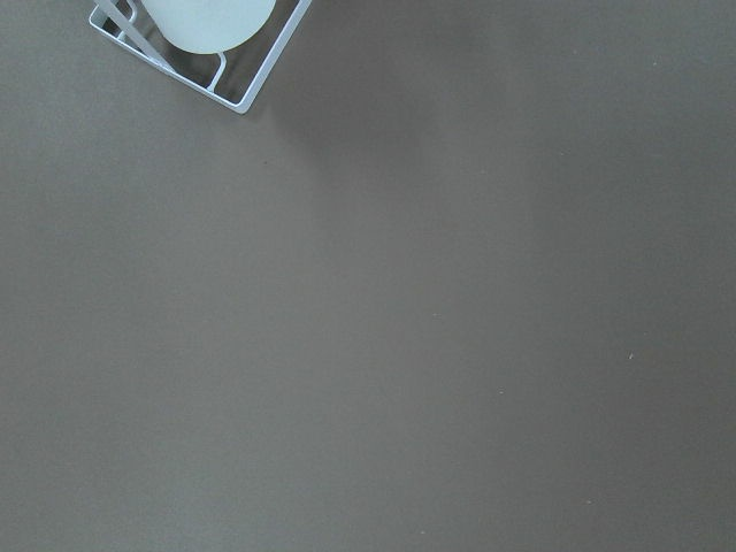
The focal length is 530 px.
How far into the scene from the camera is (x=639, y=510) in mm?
355

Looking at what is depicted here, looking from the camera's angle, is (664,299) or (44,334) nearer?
(664,299)

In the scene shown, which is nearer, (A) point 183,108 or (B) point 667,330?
(B) point 667,330

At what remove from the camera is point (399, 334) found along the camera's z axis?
371 millimetres

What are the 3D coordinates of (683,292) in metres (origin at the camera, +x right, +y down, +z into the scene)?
(0.213, 0.009, 0.361)

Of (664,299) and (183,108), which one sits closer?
(664,299)

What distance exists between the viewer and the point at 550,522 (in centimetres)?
35.8

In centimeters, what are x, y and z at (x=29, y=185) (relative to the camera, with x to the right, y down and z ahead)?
(-25.1, -6.9, 39.4)

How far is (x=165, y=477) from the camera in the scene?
1.231 ft

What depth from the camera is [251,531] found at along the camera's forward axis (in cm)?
36.9

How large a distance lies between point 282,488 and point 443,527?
11.3 cm

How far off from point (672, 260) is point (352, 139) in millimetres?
235

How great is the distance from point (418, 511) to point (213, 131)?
11.94 inches

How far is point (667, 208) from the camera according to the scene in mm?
365

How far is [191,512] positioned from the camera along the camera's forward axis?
372mm

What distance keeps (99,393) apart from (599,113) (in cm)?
40.5

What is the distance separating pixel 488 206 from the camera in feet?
1.223

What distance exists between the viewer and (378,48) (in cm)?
38.4

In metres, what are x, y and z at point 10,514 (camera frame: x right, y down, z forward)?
(-0.256, 0.169, 0.380)

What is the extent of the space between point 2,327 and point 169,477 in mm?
165

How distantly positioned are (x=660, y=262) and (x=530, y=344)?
0.342 feet
